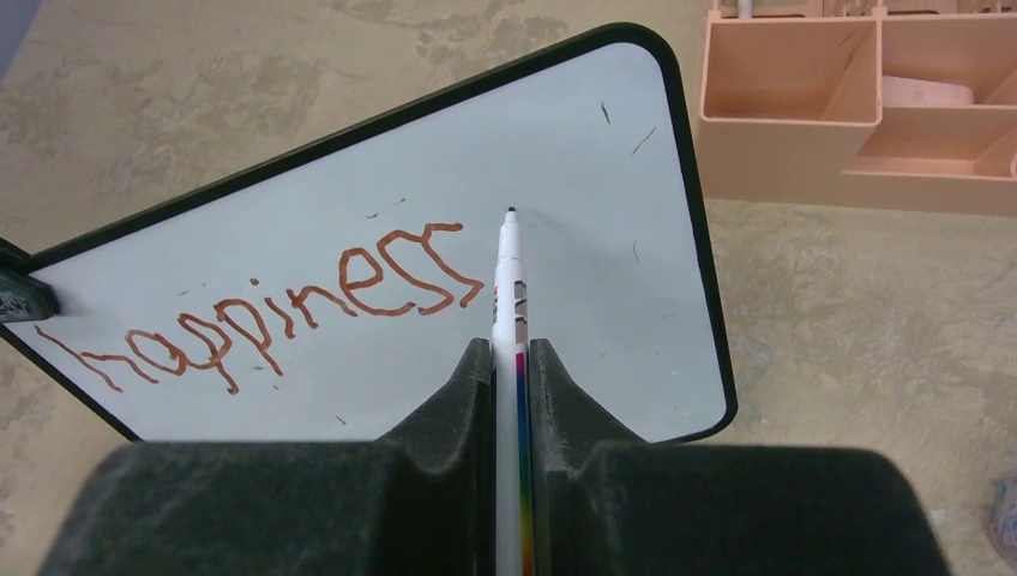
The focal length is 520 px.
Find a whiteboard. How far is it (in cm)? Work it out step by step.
Pixel: (277, 305)
Endpoints: (12, 342), (705, 222)
Span in pixels = √((705 − 12)² + (342 − 222)²) = 703 px
True span ≈ 30.4 cm
Depth = focal length × true span / span in pixels = 520 × 30.4 / 703 = 22.5 cm
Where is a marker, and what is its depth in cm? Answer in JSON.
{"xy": [510, 341], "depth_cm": 13.1}
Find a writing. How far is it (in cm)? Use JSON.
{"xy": [163, 359], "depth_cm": 23.9}
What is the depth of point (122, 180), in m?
0.469
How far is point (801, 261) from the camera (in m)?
0.318
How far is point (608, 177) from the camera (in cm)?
19.0
